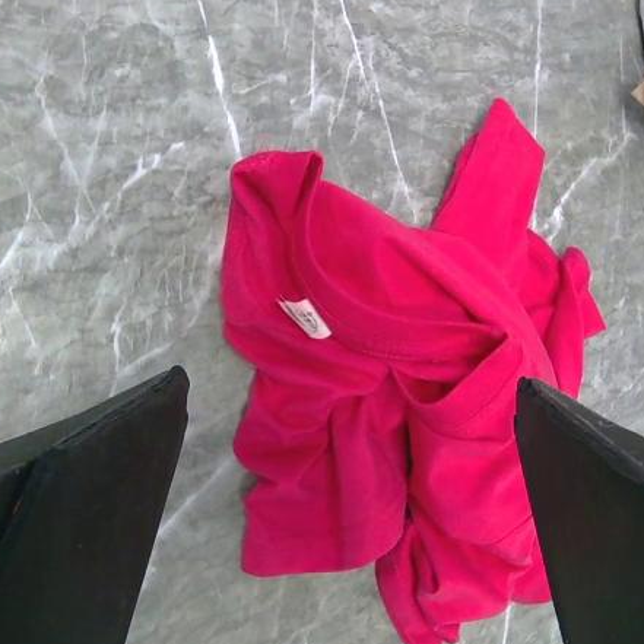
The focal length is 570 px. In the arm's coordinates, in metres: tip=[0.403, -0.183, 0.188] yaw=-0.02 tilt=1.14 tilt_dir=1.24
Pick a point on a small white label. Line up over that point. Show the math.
Small white label: pixel (304, 314)
Spot straight below the gripper: (177, 397)
Gap right in the picture ≈ 0.053 m
Gap up in the picture ≈ 0.044 m
Picture right, in the arm's axes = (cos(yaw), sin(yaw)) = (cos(-0.02), sin(-0.02)) = (1.000, -0.020)
Picture up, in the arm's axes = (-sin(yaw), cos(yaw)) = (0.020, 1.000)
Move = gap right × picture right + gap up × picture up = 0.053 × (1.000, -0.020) + 0.044 × (0.020, 1.000) = (0.054, 0.043) m
Goal = tip + move = (0.403, -0.183) + (0.054, 0.043) = (0.457, -0.140) m
Distance to move = √(0.054² + 0.043²) = 0.069 m
Lined up before moving (within 0.02 m)? 0.069 ≥ 0.02, so no
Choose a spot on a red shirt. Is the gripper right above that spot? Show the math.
Red shirt: pixel (376, 440)
Spot straight below the gripper: (177, 397)
Gap right in the picture ≈ 0.103 m
Gap up in the picture ≈ -0.021 m
Picture right, in the arm's axes = (cos(yaw), sin(yaw)) = (cos(-0.02), sin(-0.02)) = (1.000, -0.020)
Picture up, in the arm's axes = (-sin(yaw), cos(yaw)) = (0.020, 1.000)
Move = gap right × picture right + gap up × picture up = 0.103 × (1.000, -0.020) + (-0.021) × (0.020, 1.000) = (0.103, -0.023) m
Goal = tip + move = (0.403, -0.183) + (0.103, -0.023) = (0.506, -0.206) m
Distance to move = √(0.103² + (-0.023)²) = 0.106 m
Lined up (within 0.02 m)? 0.106 ≥ 0.02, so no
